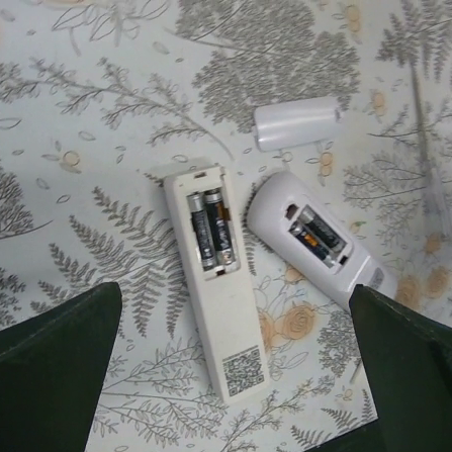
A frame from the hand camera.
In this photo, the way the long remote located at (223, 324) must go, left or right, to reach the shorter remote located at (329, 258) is right.
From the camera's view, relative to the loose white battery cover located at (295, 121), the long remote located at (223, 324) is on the left.
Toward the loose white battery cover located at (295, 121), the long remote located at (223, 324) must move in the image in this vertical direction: up.
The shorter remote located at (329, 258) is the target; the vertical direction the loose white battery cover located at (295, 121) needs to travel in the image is down.
